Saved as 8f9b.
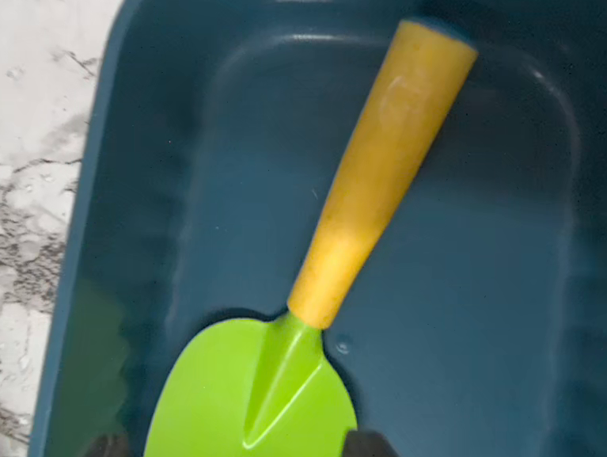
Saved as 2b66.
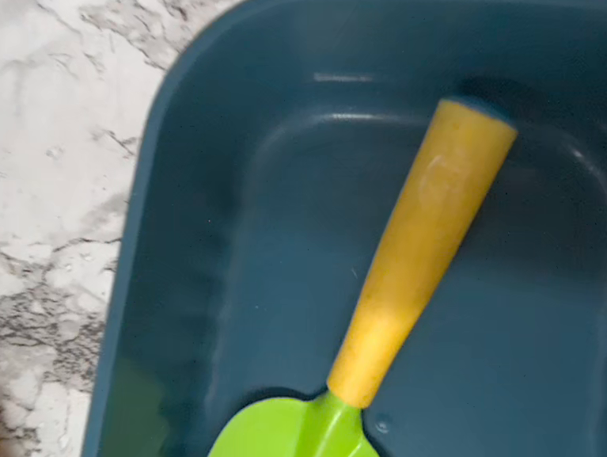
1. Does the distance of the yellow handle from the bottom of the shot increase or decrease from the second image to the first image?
increase
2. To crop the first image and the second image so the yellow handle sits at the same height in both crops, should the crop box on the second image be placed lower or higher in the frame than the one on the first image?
lower
